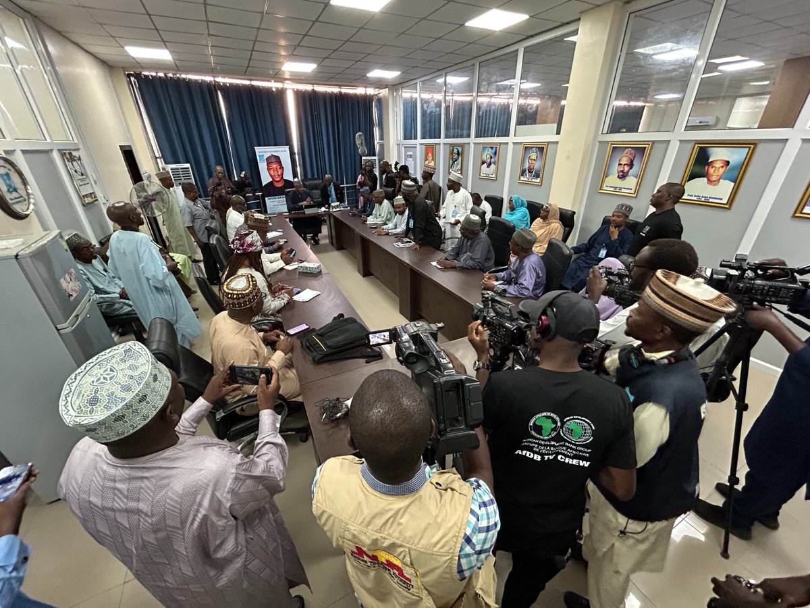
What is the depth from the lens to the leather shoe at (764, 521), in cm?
182.3
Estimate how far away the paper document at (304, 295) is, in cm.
290.0
